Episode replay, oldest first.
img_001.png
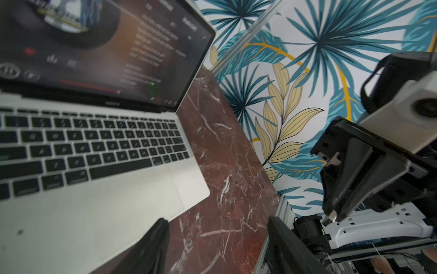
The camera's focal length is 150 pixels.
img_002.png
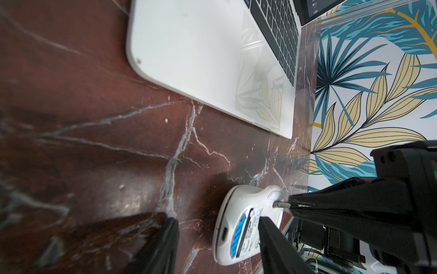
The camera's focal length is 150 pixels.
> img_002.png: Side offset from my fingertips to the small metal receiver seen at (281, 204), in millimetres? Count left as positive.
-64
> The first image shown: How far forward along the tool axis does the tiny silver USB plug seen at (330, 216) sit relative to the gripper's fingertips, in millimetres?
33
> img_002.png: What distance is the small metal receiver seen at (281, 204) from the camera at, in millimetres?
154
